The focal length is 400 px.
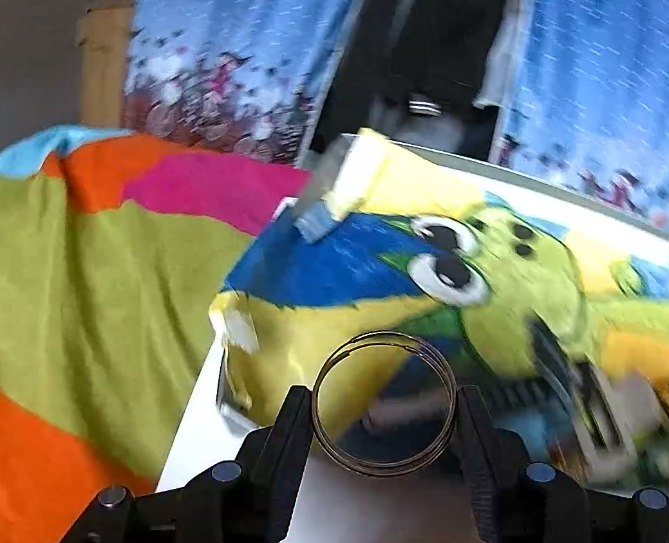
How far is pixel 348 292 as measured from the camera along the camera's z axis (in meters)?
0.246

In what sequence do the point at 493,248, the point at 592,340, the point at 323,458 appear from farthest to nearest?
the point at 493,248 → the point at 592,340 → the point at 323,458

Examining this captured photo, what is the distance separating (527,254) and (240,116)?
856mm

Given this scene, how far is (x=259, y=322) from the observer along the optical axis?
0.198 metres

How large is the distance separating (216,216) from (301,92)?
0.663 m

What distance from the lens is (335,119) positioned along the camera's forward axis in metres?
0.929

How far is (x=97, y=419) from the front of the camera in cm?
18.2

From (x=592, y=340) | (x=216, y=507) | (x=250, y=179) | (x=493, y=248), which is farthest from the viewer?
(x=250, y=179)

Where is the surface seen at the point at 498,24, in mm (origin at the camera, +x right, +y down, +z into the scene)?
(382, -624, 780)

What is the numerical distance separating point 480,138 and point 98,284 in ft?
3.348

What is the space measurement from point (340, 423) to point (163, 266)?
176 mm

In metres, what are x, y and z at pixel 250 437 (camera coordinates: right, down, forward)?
(-0.022, 0.042, 0.094)

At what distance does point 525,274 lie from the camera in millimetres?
267

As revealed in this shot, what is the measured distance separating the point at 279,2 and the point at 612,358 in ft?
3.087

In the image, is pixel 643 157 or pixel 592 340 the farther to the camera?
pixel 643 157

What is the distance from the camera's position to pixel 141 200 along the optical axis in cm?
32.9

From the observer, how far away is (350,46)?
2.681ft

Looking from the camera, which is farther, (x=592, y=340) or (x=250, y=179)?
(x=250, y=179)

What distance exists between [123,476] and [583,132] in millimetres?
1048

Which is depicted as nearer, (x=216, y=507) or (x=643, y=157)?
(x=216, y=507)

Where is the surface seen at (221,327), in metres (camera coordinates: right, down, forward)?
(-0.050, 0.024, 0.168)

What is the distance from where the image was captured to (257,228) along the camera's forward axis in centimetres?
31.6

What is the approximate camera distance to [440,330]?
0.756 ft
